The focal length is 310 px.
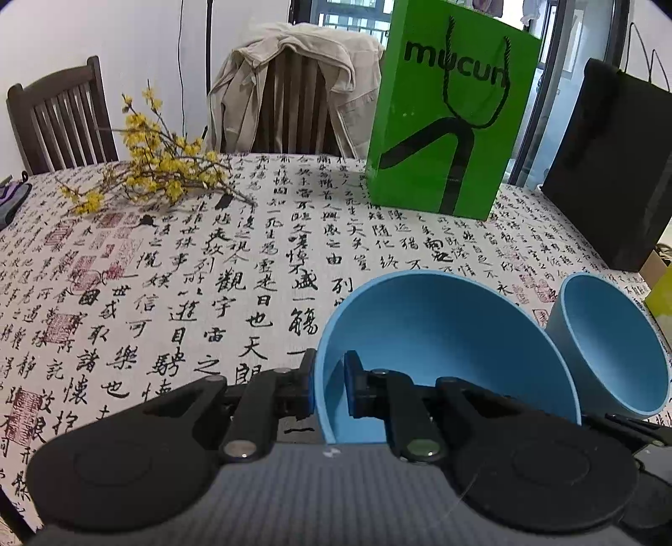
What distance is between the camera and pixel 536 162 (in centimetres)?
203.6

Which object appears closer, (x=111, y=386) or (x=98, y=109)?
(x=111, y=386)

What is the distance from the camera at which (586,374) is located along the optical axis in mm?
158

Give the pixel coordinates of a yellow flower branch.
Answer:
[155, 167]

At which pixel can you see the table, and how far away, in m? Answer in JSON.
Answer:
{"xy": [167, 294], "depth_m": 0.263}

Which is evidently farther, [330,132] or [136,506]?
[330,132]

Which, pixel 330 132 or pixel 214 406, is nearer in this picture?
pixel 214 406

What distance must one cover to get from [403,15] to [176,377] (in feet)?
1.37

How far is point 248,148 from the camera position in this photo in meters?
1.05

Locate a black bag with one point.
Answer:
(608, 167)

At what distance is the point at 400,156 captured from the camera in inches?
14.35

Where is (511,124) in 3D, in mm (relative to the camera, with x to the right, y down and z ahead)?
(226, -197, 315)

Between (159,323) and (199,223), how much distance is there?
15.1cm

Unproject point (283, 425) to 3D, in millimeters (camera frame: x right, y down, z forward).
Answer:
(-33, 98, 192)

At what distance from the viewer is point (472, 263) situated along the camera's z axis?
344 millimetres

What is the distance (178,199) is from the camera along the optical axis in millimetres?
383

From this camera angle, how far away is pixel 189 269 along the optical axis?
0.29 meters

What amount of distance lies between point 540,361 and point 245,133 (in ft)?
3.69

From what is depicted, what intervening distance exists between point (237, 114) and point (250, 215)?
32.66 inches

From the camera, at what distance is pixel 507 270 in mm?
343
